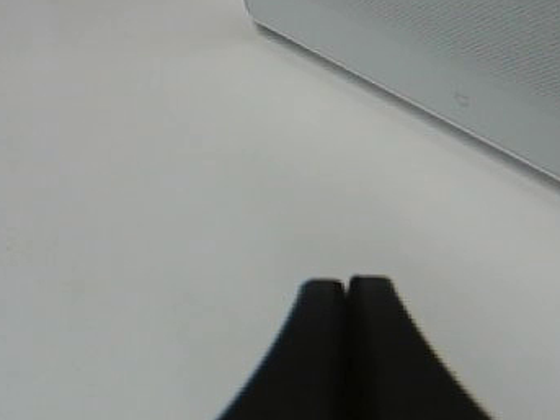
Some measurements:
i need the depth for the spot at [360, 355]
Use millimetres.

About 96 mm.

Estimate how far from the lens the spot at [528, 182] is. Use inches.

About 16.6 in.

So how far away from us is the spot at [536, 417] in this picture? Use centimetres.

About 35.3 cm.

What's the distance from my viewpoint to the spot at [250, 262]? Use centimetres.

About 42.9 cm.

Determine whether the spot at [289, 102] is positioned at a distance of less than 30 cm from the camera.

Nope.

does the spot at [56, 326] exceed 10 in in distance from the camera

Yep.

